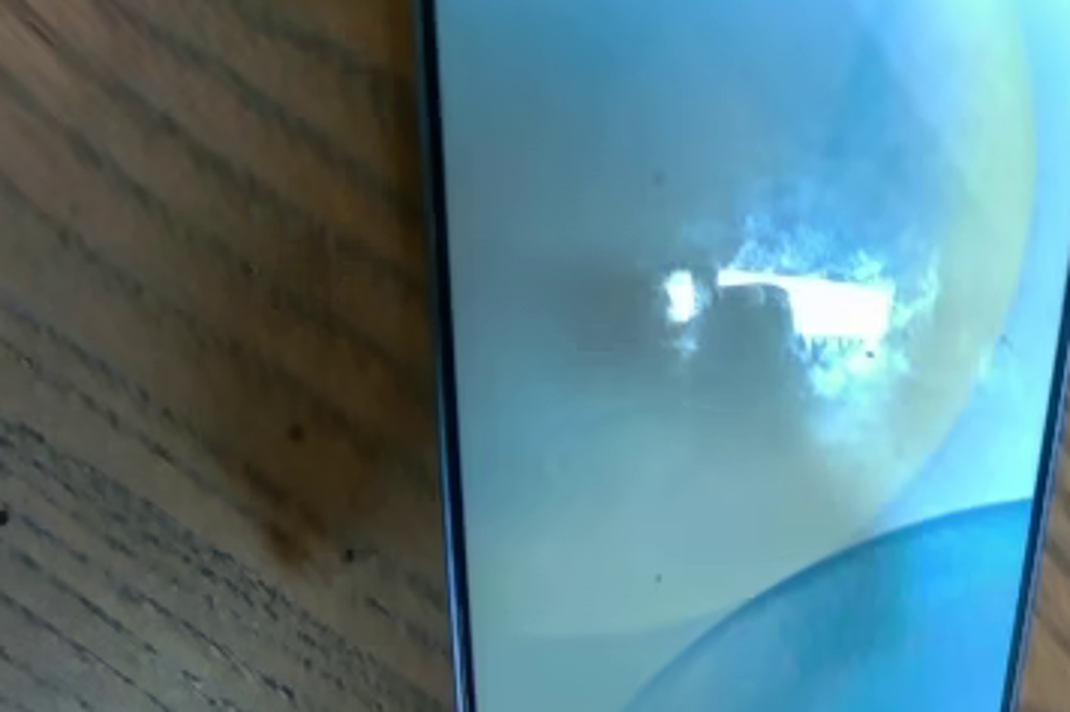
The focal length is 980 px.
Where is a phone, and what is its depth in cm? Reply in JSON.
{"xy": [764, 115], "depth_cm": 10.5}
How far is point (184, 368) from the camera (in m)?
0.11
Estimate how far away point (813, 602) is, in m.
0.13
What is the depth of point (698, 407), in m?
0.12
